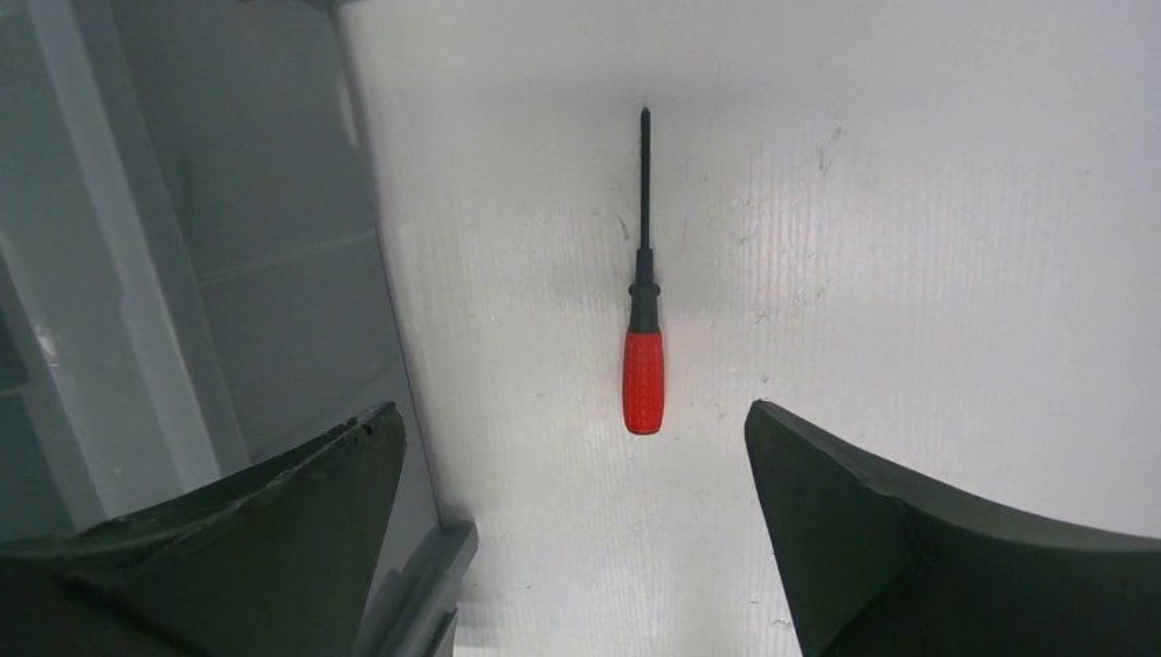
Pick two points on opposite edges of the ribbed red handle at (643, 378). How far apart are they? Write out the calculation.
Physical size ≈ 5.4 cm
Opposite edges: (643, 333), (643, 434)
Size in the image = 434 − 333 = 101 px
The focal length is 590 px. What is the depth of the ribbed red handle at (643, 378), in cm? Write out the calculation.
Distance from the camera = focal length × physical size / size in the image = 590 × 5.4 / 101 = 31.5 cm
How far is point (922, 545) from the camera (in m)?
0.07
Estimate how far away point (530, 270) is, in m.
0.32
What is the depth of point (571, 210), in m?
0.31
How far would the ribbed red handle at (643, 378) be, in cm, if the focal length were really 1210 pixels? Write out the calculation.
Distance from the camera = focal length × physical size / size in the image = 1210 × 5.4 / 101 = 64.7 cm
